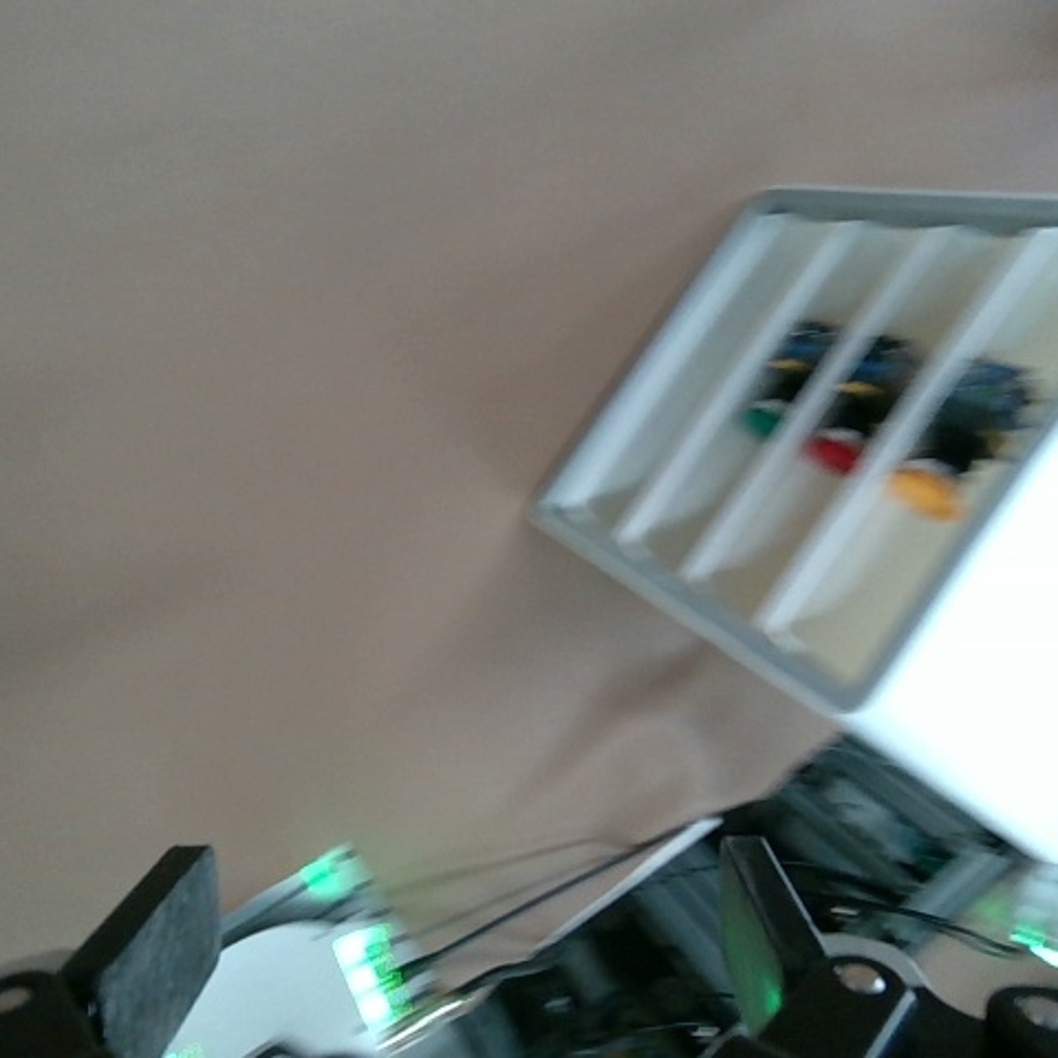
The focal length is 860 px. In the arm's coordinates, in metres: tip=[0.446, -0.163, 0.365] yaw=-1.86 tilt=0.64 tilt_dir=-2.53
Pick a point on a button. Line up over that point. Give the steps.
Button: pixel (933, 483)
Where the gripper would land: (148, 387)
Offset right in the image ≈ 0.316 m
Offset up in the image ≈ -0.038 m
Image right, in the arm's axes = (cos(yaw), sin(yaw)) = (cos(-1.86), sin(-1.86)) = (-0.285, -0.958)
Image up, in the arm's axes = (-sin(yaw), cos(yaw)) = (0.958, -0.285)
Move = offset right × image right + offset up × image up = 0.316 × (-0.285, -0.958) + (-0.038) × (0.958, -0.285) = (-0.126, -0.292) m
New position = tip + move = (0.446, -0.163) + (-0.126, -0.292) = (0.320, -0.455) m
Distance to move = √((-0.126)² + (-0.292)²) = 0.318 m
Lined up before moving (within 0.02 m)? 0.318 ≥ 0.02, so no
